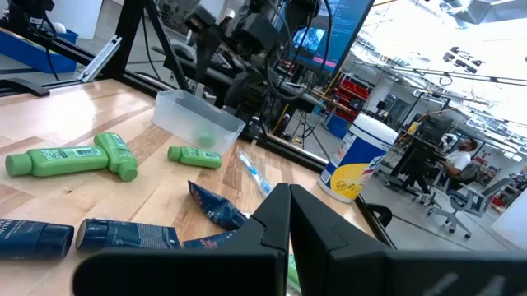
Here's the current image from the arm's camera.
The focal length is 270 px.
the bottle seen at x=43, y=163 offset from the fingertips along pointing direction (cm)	17.8
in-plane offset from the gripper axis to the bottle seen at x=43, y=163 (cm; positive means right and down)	[-26.1, 6.4]
